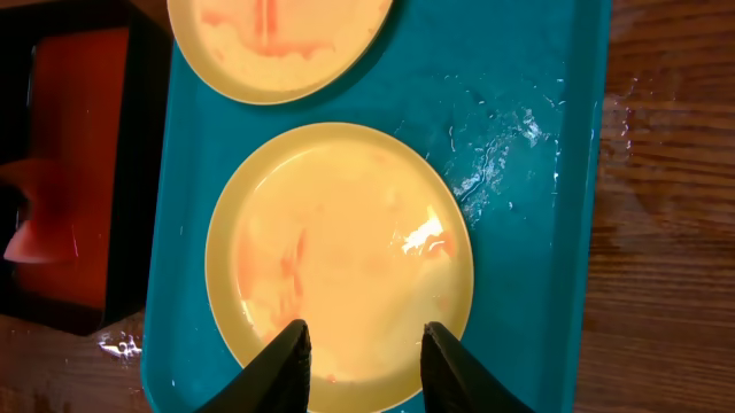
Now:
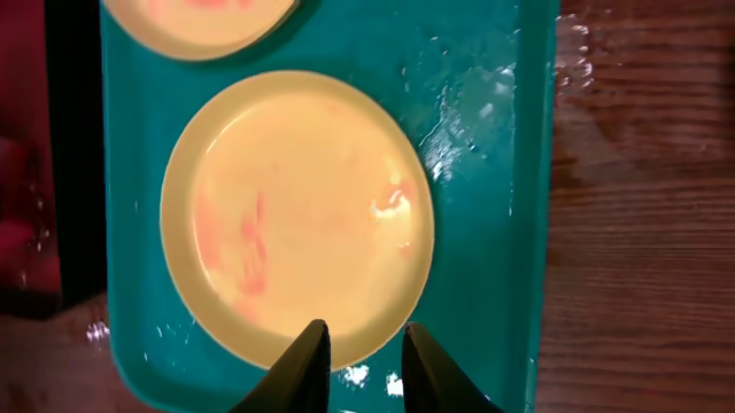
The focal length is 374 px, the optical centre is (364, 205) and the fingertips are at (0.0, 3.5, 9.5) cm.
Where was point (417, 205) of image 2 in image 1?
[456, 258]
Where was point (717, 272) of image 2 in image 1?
out of view
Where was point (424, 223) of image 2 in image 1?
[463, 276]
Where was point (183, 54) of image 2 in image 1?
[245, 97]
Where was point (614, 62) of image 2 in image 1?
[655, 140]
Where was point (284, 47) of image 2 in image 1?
[338, 99]
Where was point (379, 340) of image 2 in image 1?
[409, 391]
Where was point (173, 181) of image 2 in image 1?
[222, 214]
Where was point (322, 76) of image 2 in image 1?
[370, 129]
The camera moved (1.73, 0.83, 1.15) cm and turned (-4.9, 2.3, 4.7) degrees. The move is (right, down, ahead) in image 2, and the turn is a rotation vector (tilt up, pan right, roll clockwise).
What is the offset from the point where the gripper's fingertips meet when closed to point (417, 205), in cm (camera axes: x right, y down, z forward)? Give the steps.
Same point in image 1: (456, 258)
Lens distortion: small
Corrected for the turn = (456, 258) rotated by (4.9, -2.3, -4.7) degrees = (442, 218)
Parallax in x = 442 - 417 = 25 px
Pixels from centre = 442 - 364 = 78 px
Depth = (focal length * move right - pixels from centre * move ahead) / parallax = (374 * 1.73 - 78 * 1.15) / 25 = (647.02 - 89.7) / 25 = 557.32 / 25 = 22.3 cm
Right of the camera = (x - centre x) * depth / focal length = (417 - 364) * 22.3 / 374 = 3.2 cm
Down from the camera = (y - centre y) * depth / focal length = (205 - 205) * 22.3 / 374 = 0.0 cm
Offset = (right, down, depth) - fingertips = (3.2, 0.0, 22.3) - (0.0, 3.5, 9.5) = (3.2, -3.5, 12.8) cm
Would closing now pinch that exact spot? no
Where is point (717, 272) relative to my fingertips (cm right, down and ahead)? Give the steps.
Same point in image 1: out of view, so can't triangulate
Estimated depth: about 18.3 cm
Right of the camera: about 17.5 cm
Down from the camera: about 3.3 cm
Offset = (right, down, depth) - fingertips = (17.5, 3.3, 18.3) - (0.0, 3.5, 9.5) = (17.5, -0.2, 8.8) cm
Would closing now pinch that exact spot? no
